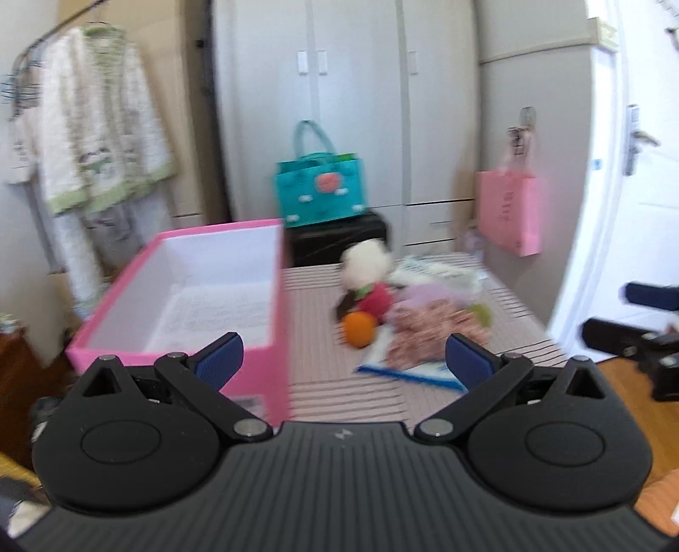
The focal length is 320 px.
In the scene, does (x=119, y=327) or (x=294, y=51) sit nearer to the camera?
(x=119, y=327)

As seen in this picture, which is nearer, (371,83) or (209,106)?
(371,83)

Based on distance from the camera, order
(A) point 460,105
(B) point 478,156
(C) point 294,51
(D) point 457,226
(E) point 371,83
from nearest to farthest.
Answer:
1. (C) point 294,51
2. (E) point 371,83
3. (A) point 460,105
4. (B) point 478,156
5. (D) point 457,226

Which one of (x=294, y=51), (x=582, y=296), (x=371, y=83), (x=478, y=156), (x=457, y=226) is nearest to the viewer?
(x=582, y=296)

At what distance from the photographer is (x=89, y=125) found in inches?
26.14

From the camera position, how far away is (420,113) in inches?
44.63

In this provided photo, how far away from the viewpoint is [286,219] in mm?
1052

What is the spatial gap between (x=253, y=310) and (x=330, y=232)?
0.646m

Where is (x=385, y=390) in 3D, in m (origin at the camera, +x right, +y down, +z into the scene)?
(0.046, 0.135, 0.314)

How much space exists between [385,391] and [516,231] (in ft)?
2.830

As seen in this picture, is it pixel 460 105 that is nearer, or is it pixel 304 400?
pixel 304 400

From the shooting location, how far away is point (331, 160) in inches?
40.36

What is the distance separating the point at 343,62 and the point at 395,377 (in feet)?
3.590

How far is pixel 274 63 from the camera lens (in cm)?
96.2

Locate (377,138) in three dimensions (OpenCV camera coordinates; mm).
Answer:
(136, -477, 1157)

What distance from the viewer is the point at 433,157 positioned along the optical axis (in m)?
1.228

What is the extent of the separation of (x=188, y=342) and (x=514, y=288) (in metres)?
1.123

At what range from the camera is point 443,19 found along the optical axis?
95.3cm

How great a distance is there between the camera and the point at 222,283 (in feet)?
1.628

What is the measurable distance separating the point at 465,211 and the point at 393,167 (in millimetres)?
414

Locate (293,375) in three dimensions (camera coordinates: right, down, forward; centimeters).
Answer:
(-5.4, 12.7, 33.6)

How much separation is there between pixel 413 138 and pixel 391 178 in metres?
0.192

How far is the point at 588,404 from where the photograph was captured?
5.5 centimetres
